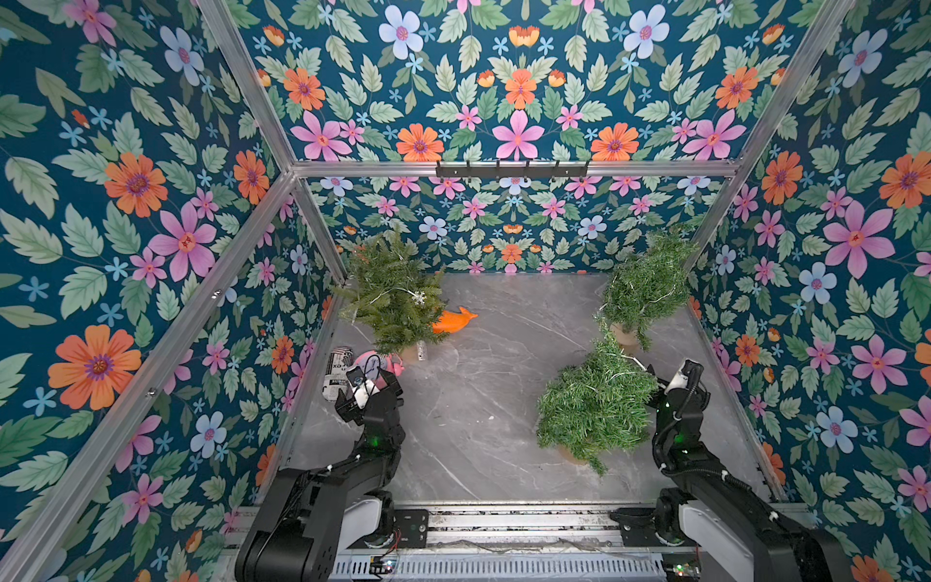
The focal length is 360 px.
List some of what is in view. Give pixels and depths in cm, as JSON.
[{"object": "orange plush toy", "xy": [450, 321], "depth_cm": 106.0}, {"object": "black hook rail", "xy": [441, 171], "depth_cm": 93.3}]
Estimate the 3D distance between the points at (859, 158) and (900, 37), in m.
0.19
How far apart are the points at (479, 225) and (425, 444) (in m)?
0.66
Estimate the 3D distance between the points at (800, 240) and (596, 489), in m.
0.72
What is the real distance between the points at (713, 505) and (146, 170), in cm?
106.4
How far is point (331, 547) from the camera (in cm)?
44.4
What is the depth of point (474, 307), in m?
1.15
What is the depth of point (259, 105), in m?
0.81
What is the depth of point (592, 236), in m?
1.15
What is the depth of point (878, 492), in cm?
63.5
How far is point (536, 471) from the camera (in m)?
0.83
